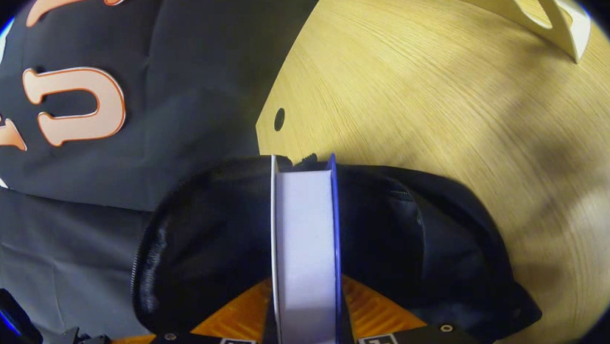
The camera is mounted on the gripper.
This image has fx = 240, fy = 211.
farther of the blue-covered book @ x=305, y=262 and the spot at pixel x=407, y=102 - the spot at pixel x=407, y=102
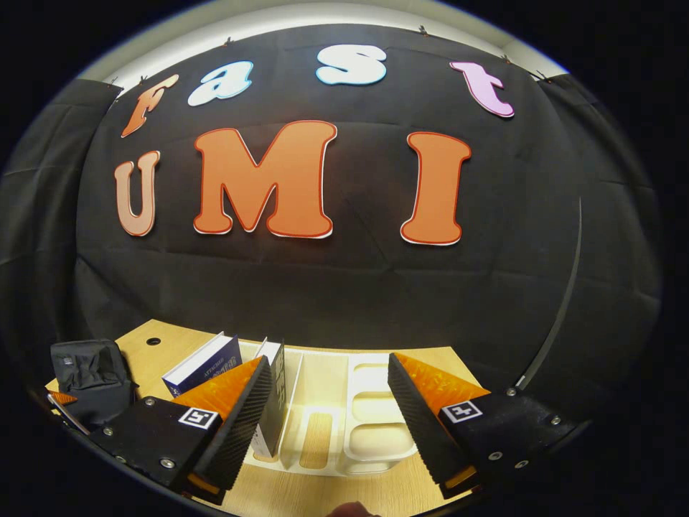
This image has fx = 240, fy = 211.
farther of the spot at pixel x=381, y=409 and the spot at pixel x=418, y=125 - the spot at pixel x=418, y=125
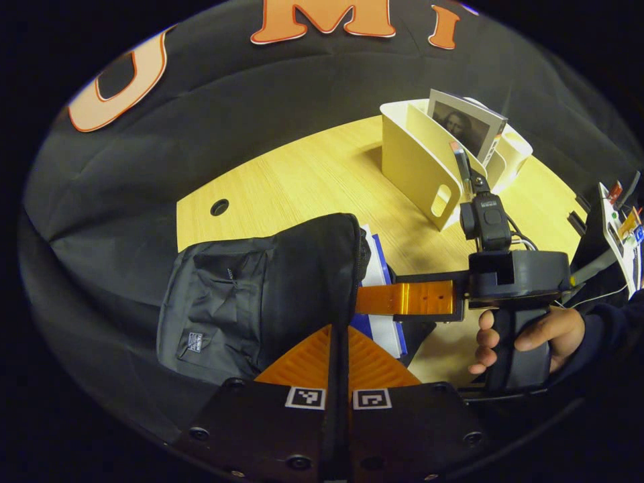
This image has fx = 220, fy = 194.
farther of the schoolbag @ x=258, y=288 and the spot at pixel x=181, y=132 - the spot at pixel x=181, y=132
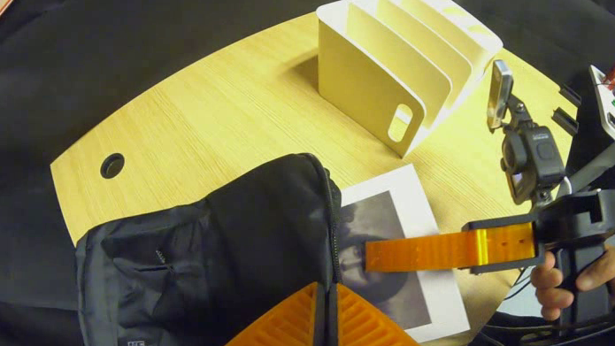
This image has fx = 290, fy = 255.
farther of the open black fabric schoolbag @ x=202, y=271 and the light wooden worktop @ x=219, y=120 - the light wooden worktop
